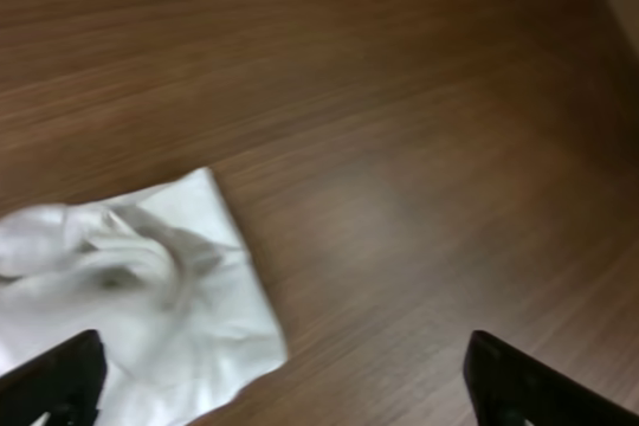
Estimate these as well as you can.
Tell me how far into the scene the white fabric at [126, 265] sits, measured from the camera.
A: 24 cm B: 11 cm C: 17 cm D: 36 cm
A: 24 cm
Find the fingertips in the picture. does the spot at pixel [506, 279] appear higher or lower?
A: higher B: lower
A: higher
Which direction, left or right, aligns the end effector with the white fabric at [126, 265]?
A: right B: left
B: left
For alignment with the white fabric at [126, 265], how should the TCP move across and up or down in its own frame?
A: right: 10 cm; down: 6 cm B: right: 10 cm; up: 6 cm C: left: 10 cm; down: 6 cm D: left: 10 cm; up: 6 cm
C: left: 10 cm; down: 6 cm
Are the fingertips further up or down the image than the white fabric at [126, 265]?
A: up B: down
B: down
